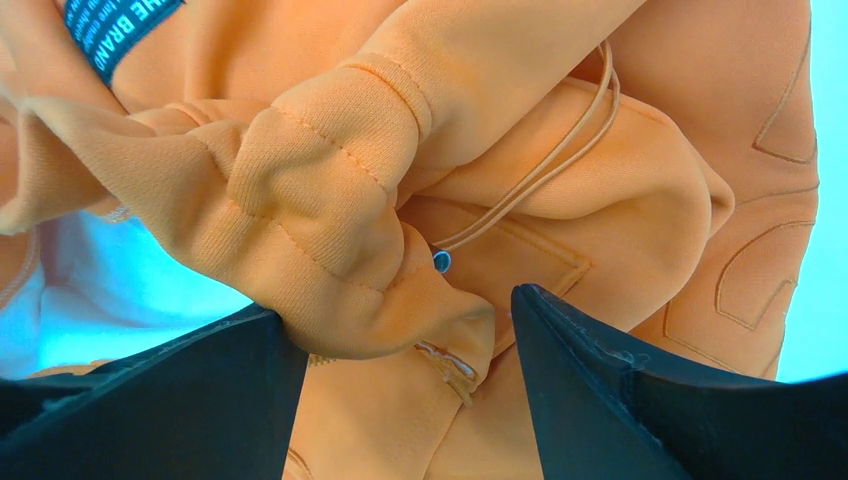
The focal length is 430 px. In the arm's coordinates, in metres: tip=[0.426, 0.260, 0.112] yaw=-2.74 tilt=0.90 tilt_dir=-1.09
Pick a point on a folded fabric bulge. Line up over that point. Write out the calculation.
Folded fabric bulge: at (329, 221)
Going straight down, the gripper lands at: (413, 290)
Error right in the picture ≈ -0.016 m
Error up in the picture ≈ 0.022 m
Picture right, in the arm's axes = (cos(yaw), sin(yaw)) = (cos(-2.74), sin(-2.74)) = (-0.920, -0.391)
Picture up, in the arm's axes = (-sin(yaw), cos(yaw)) = (0.391, -0.920)
Move = error right * picture right + error up * picture up = -0.016 * (-0.920, -0.391) + 0.022 * (0.391, -0.920) = (0.023, -0.014) m
New position = tip + move = (0.426, 0.260) + (0.023, -0.014) = (0.449, 0.246) m
Distance to move = sqrt(0.023^2 + (-0.014)^2) = 0.027 m
Lined up before the move (within 0.02 m)? 0.027 >= 0.02, so no
